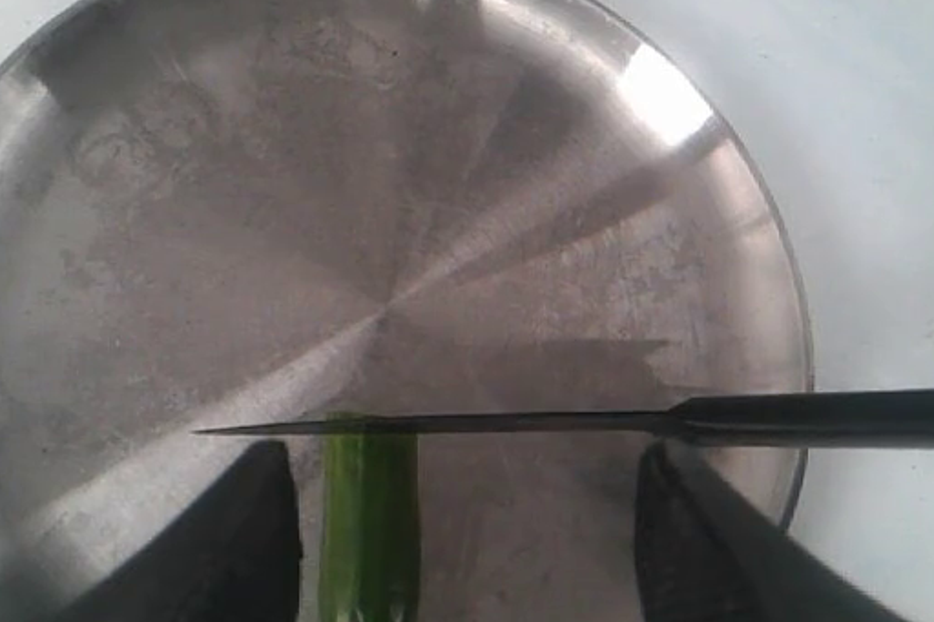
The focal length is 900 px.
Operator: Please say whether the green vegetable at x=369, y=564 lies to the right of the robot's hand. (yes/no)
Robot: No.
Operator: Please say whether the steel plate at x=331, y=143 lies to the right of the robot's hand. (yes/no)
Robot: No.
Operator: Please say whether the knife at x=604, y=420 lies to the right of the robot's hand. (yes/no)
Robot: Yes.
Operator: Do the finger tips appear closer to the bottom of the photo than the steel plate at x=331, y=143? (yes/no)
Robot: Yes.
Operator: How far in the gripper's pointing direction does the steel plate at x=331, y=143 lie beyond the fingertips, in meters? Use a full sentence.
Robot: For the fingertips to be even with the steel plate at x=331, y=143, the arm must advance 0.19m.
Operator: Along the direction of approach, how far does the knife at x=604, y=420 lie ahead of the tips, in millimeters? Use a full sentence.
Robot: The knife at x=604, y=420 lies ahead of the gripper tips, along the gripper axis, by 137mm.
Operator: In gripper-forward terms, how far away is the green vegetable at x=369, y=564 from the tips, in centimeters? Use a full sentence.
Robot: Projected onto the approach axis, the distance from the fingertips to the green vegetable at x=369, y=564 comes to 8cm.
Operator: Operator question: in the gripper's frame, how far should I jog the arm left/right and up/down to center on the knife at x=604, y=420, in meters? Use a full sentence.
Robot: To line the gripper up with the knife at x=604, y=420 in its own frame, it should move 0.04m right and 0.07m down.
